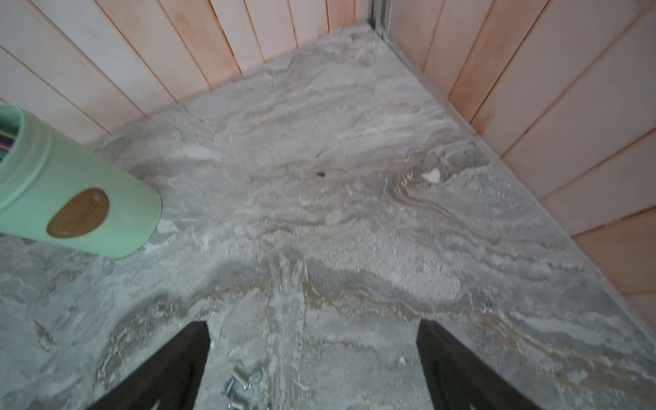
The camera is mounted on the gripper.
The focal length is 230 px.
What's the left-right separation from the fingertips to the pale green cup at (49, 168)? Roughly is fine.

0.24 meters left.

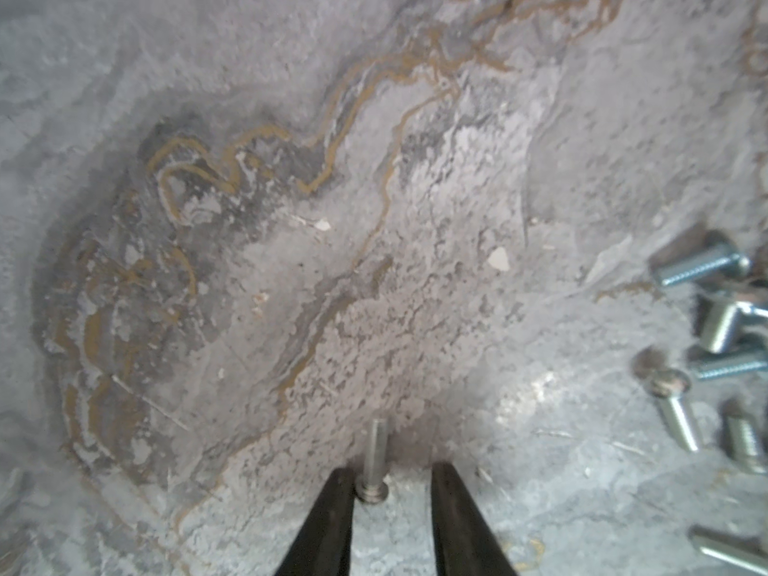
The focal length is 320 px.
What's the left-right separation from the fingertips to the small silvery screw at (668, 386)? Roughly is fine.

0.07 meters right.

